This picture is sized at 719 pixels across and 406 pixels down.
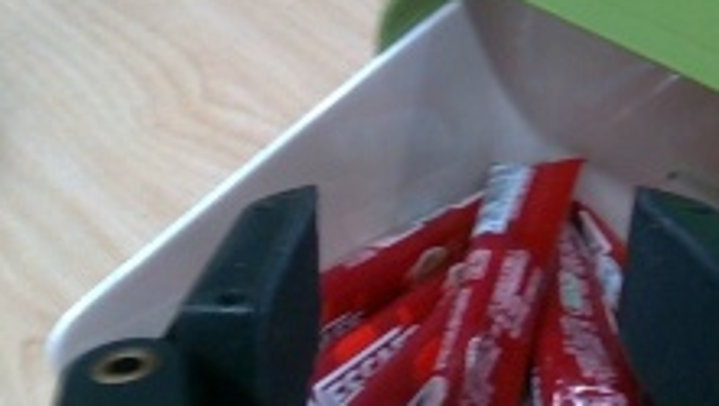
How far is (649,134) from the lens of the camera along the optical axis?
0.165 m

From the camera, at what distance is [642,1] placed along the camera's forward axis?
0.460 ft

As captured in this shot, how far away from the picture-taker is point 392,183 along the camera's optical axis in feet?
0.570

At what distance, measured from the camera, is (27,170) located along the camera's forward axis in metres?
0.311

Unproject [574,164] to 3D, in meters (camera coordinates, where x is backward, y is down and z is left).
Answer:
(-0.188, -0.010, -0.058)

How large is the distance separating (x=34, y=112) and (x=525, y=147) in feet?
0.787

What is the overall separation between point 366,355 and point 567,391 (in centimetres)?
4.3

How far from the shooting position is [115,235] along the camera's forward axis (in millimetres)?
283

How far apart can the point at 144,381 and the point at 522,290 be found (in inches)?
4.18

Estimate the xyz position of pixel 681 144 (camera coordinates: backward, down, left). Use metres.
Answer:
(-0.159, -0.014, -0.075)

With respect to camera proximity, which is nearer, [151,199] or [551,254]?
[551,254]

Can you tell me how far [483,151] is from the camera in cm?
19.8

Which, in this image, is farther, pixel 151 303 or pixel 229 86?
pixel 229 86

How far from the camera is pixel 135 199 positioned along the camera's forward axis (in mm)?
293

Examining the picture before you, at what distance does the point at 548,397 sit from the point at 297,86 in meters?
0.214

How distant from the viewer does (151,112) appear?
1.069ft

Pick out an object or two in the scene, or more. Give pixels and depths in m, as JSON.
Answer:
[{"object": "white box wall", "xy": [366, 151], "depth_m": 0.160}, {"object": "red packets", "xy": [479, 362], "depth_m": 0.142}]

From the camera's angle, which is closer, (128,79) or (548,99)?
(548,99)
